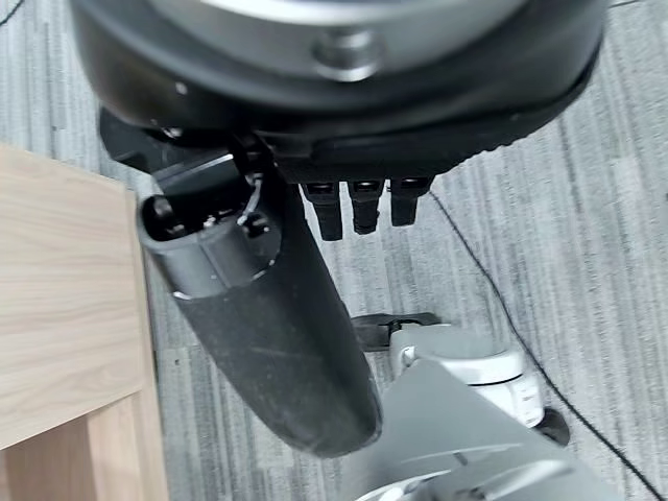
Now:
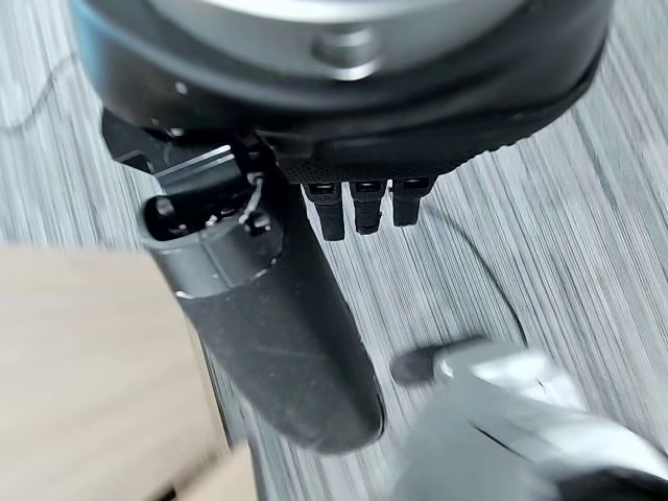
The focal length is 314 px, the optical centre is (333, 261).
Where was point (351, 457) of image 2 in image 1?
hidden
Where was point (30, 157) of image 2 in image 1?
out of view
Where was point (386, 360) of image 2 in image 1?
hidden
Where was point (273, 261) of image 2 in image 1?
on the gripper
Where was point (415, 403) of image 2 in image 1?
hidden
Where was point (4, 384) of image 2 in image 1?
out of view
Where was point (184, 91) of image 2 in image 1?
on the gripper
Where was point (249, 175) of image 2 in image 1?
on the gripper
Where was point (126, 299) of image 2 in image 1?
[61, 219]
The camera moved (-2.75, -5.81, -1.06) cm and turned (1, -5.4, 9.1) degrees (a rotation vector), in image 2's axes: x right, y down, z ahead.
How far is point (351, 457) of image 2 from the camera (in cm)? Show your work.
Same point in image 1: hidden, so can't triangulate
Depth by eye: about 61.3 cm
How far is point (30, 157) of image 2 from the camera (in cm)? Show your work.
Same point in image 1: out of view, so can't triangulate
Depth by eye: about 87.5 cm
